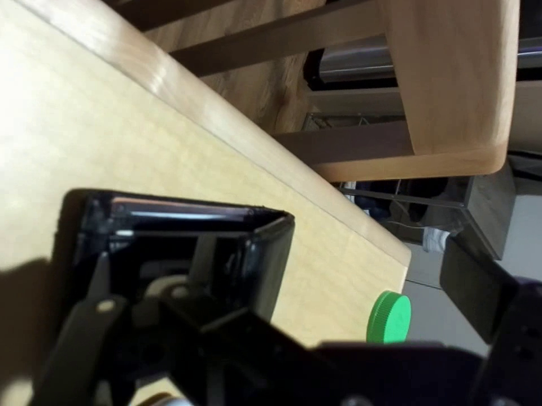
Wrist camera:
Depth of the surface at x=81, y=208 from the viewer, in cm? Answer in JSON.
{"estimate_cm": 15.4}
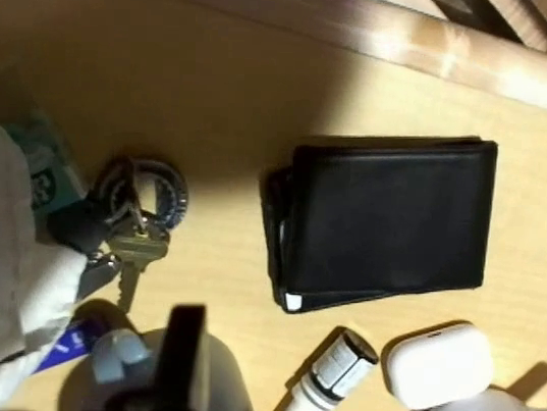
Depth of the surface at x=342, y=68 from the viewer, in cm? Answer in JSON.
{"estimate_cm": 37.6}
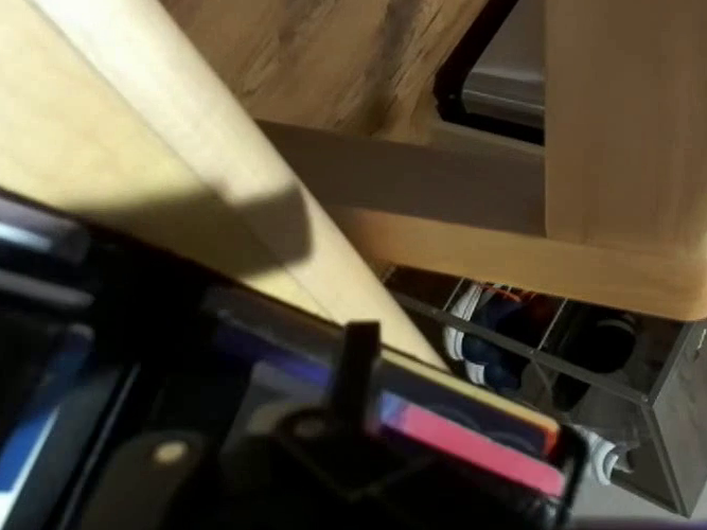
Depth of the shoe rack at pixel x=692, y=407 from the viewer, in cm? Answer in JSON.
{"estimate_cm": 125.9}
